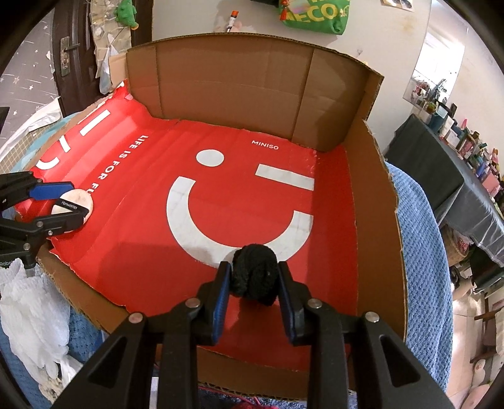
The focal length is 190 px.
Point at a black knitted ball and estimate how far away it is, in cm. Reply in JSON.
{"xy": [255, 278], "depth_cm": 9.9}
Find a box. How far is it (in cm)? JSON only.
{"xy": [246, 88], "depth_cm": 19.8}
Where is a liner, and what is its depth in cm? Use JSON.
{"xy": [142, 252], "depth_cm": 13.0}
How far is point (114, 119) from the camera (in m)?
0.206
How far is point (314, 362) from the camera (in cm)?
4.5
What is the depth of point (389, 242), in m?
0.086
